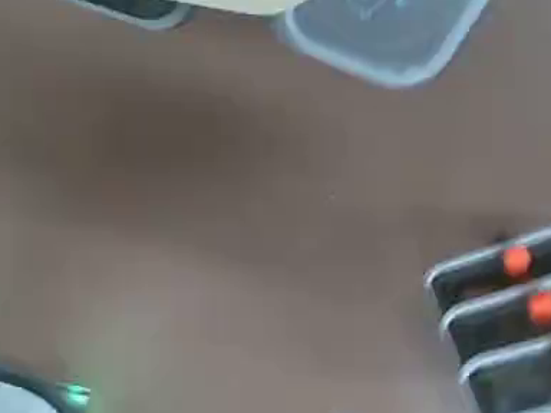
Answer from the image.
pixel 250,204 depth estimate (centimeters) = 43
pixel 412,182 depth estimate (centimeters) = 42
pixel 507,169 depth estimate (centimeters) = 42
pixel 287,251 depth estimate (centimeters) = 45
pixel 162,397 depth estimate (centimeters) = 56
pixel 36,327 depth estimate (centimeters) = 49
